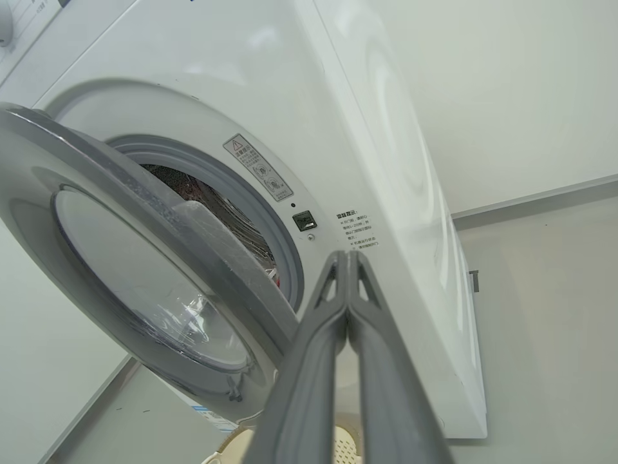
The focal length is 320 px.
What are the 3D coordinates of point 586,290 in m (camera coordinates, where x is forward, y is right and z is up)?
(0.617, 0.587, -0.123)

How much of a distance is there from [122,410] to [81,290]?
79.9 centimetres

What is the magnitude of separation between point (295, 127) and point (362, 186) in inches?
3.15

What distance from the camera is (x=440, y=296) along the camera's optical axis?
40.8cm

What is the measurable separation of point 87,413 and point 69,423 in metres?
0.106

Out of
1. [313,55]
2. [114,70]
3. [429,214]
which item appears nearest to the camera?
[313,55]

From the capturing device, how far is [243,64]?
0.281m

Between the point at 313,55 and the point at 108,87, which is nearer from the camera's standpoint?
the point at 313,55

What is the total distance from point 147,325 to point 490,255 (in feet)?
2.747

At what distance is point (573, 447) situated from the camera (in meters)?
0.411

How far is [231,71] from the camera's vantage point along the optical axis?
288 mm

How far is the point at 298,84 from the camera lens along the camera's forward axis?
27.5 cm

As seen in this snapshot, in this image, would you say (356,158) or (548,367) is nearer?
(356,158)

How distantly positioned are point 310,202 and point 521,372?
0.527 metres

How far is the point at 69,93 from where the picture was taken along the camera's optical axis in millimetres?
352

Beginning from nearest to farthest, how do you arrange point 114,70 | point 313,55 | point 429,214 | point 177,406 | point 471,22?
point 313,55
point 114,70
point 429,214
point 471,22
point 177,406

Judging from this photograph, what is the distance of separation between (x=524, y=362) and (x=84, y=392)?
4.394ft

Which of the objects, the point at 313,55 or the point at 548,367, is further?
the point at 548,367

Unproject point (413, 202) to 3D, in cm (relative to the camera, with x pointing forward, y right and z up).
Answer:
(41.0, 13.5, 3.9)

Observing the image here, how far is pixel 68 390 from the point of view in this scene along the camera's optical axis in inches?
42.25

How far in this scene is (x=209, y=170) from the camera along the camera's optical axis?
14.36 inches

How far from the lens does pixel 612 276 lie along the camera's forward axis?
614mm

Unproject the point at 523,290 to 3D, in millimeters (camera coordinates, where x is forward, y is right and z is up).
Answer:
(697, 499, -135)
